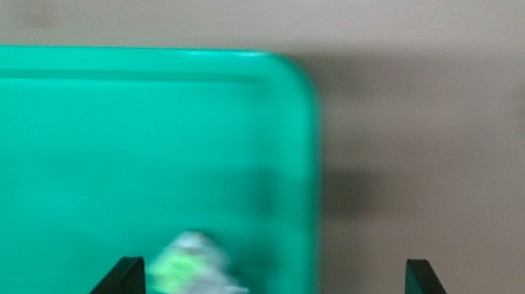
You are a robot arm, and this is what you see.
Question: For alignment with the green-faced white button, how should the TCP move across and up or down in its own frame?
Answer: You'd go 6.6 cm left and 7.1 cm down.

Question: What's the depth to the green-faced white button?
Answer: The camera is 31.2 cm from the green-faced white button.

